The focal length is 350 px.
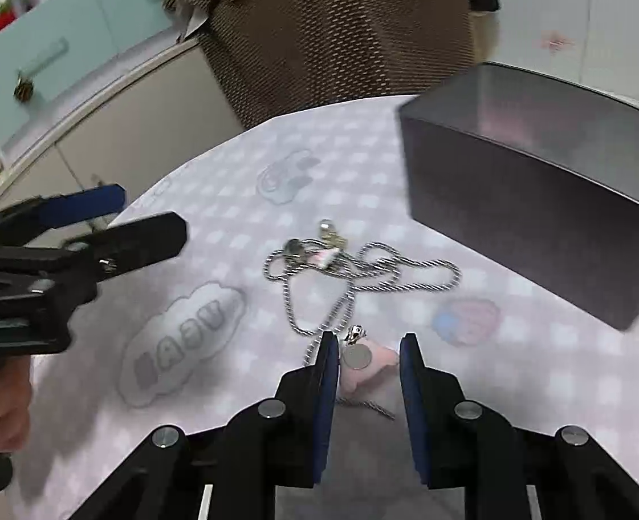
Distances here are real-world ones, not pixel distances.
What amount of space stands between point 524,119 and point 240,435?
0.740 ft

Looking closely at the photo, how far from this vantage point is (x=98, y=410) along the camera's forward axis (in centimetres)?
16.8

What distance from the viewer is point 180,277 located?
0.727 feet

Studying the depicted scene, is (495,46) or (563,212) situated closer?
(563,212)

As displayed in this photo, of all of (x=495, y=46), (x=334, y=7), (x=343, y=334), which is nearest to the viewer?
(x=343, y=334)

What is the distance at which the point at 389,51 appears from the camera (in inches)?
21.50

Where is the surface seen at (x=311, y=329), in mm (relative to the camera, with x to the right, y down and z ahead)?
(-4, 33, 170)

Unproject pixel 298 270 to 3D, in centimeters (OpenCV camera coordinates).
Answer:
(-1.2, 0.6, 19.6)

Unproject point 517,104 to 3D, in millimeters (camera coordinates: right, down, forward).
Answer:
(122, -99, 180)

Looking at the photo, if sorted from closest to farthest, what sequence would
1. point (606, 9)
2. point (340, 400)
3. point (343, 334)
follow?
point (340, 400)
point (343, 334)
point (606, 9)

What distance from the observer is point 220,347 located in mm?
177

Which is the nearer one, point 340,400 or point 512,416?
point 512,416

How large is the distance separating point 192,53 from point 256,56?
7.12 inches

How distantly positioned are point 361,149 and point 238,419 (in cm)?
22.8

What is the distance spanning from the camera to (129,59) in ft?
2.248

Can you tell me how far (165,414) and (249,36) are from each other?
0.770 metres

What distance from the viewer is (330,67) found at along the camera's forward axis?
58.1cm

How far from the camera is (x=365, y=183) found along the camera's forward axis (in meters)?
0.233

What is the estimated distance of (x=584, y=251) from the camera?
0.112 meters

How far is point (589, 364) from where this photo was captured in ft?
0.372

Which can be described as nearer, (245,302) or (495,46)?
(245,302)

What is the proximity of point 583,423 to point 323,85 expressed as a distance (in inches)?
27.49

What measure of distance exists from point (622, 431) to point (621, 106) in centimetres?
16.3
